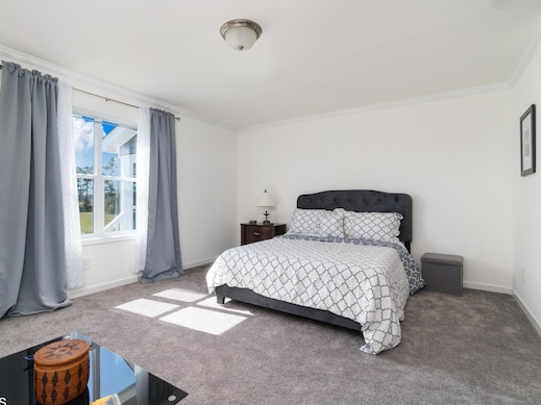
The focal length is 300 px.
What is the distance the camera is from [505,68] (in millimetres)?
3331

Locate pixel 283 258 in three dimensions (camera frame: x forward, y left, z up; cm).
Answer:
(286, -11, -53)

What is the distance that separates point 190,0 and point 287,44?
3.09 feet

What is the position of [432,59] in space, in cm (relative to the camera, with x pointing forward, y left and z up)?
(307, -156, 140)

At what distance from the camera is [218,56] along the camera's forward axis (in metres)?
2.85

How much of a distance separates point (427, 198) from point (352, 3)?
281cm

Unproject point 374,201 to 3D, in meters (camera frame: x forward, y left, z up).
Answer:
(4.36, -1.44, 0.02)

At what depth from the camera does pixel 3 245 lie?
253cm

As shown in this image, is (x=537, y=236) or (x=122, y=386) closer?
(x=122, y=386)

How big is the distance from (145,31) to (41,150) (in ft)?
5.13

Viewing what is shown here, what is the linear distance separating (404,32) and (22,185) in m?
3.65

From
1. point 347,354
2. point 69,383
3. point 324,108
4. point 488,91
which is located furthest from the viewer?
point 324,108

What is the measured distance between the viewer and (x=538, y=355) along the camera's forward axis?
7.42 feet

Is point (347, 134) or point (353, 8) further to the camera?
point (347, 134)

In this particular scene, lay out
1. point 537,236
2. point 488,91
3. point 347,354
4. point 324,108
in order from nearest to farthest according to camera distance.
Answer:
point 347,354, point 537,236, point 488,91, point 324,108

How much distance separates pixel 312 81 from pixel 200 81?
1298mm

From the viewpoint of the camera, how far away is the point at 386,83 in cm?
365

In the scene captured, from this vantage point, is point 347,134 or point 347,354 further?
point 347,134

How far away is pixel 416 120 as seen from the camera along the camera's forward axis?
4202 mm

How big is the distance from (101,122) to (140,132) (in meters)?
0.47

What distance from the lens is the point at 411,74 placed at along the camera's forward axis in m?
3.40

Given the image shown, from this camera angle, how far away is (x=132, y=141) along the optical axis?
4.01 metres

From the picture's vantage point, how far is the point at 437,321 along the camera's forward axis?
2.84 metres
